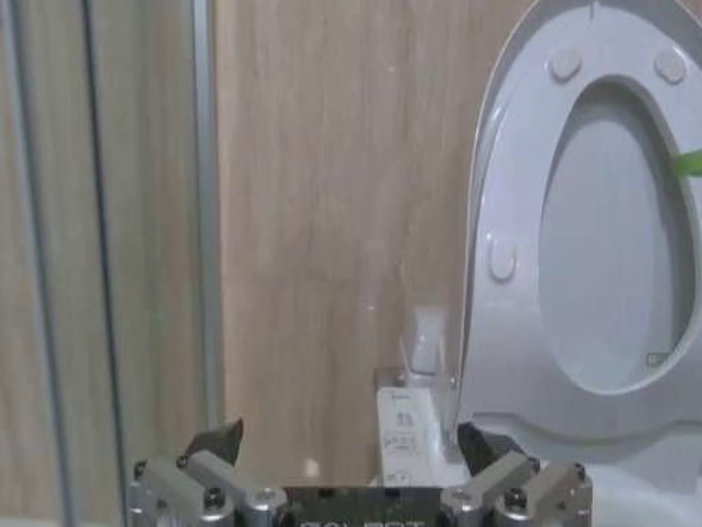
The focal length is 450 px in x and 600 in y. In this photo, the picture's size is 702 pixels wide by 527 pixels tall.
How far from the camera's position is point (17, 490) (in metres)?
0.999

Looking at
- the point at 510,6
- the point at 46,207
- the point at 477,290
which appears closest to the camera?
the point at 46,207

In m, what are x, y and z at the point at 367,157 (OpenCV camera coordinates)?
(0.034, -0.163, 0.936)

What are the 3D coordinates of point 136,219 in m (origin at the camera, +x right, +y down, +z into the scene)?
(-0.321, -0.049, 0.664)

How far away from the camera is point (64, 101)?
0.516 meters

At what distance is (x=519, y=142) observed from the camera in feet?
1.993

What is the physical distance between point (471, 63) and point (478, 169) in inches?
14.32

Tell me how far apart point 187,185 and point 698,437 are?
35.93 inches

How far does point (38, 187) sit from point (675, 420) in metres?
0.836

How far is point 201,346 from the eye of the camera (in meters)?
0.993

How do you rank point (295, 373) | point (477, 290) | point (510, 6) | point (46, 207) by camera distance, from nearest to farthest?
1. point (46, 207)
2. point (477, 290)
3. point (510, 6)
4. point (295, 373)

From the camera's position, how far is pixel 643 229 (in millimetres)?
644

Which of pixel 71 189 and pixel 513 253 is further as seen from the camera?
pixel 513 253

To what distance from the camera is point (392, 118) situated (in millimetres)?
922

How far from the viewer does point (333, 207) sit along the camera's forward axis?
3.133 ft

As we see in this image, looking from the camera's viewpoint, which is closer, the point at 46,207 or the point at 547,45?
the point at 46,207

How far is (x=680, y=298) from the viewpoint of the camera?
626 mm

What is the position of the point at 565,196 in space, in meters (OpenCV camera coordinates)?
(0.307, -0.071, 0.654)

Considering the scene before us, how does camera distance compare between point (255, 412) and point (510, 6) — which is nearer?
point (510, 6)

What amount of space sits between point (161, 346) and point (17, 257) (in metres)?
0.401

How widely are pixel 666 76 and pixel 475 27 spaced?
36.8cm

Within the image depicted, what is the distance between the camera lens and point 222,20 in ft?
2.964

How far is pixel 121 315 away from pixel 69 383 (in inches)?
3.68
